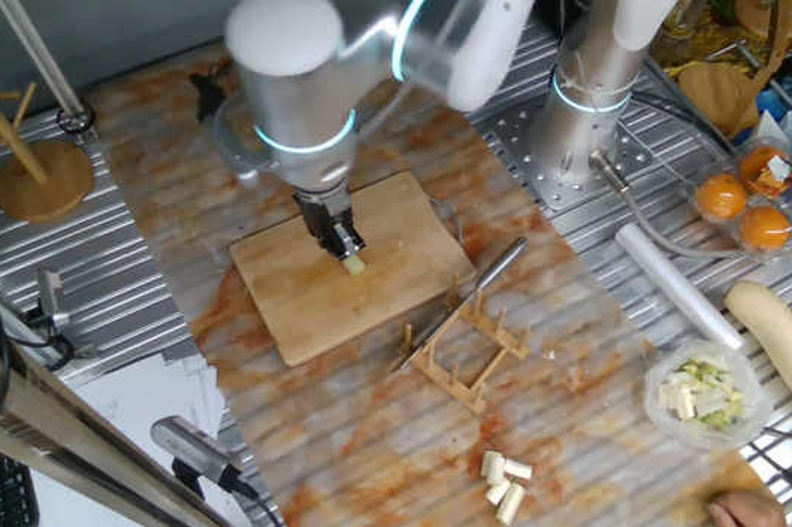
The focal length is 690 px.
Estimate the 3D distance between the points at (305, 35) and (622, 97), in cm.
67.2
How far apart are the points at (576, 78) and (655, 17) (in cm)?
15.2
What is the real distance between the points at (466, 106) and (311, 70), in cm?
15.1
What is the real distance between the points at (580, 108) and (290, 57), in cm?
64.5
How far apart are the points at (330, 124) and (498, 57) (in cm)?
16.6
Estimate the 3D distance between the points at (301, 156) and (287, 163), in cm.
1.8
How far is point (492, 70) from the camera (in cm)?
61.9
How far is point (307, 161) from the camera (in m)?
0.686
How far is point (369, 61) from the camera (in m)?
0.621
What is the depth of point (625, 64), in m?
0.998
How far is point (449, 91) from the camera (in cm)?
62.8
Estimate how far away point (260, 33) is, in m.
0.533
